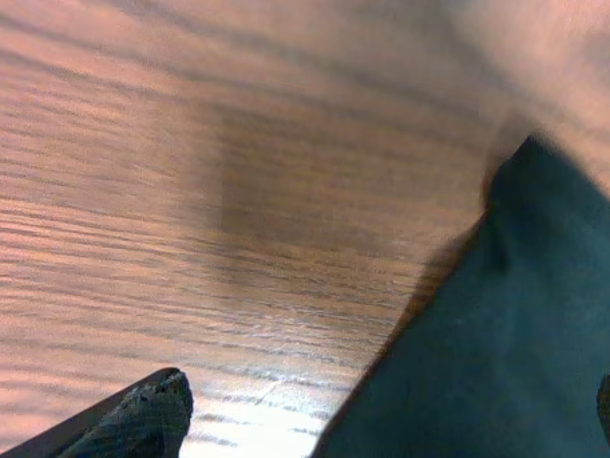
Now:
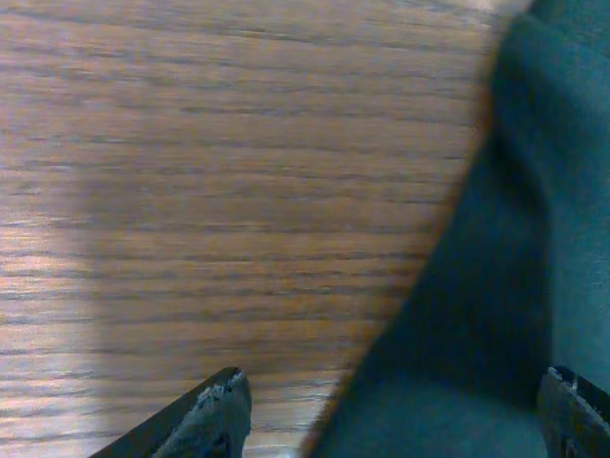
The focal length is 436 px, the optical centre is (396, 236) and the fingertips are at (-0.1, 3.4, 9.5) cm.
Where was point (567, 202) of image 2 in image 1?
[526, 265]
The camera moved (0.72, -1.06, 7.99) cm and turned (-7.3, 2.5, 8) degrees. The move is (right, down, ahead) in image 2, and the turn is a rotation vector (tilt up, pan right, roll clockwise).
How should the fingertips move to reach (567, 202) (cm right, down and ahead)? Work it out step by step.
In image 1: (526, 265)
Lens distortion: small
Without the rotation = (526, 265) rotated by (7.3, -2.5, -8) degrees = (505, 193)
Parallax in x = 505 - 567 = -62 px
Pixels from centre = 505 - 396 = 109 px
Depth = (focal length * move right - pixels from centre * move ahead) / parallax = (436 * 0.72 - 109 * 7.99) / (-62) = (313.92 - 870.91) / (-62) = -556.99 / (-62) = 9.0 cm
Right of the camera = (x - centre x) * depth / focal length = (567 - 396) * 9.0 / 436 = 3.5 cm
Down from the camera = (y - centre y) * depth / focal length = (202 - 236) * 9.0 / 436 = -0.7 cm
From the fingertips = (right, down, depth) - fingertips = (3.5, -0.7, 9.0) - (-0.1, 3.4, 9.5) = (3.6, -4.1, -0.5) cm
Would closing now pinch that exact spot? no
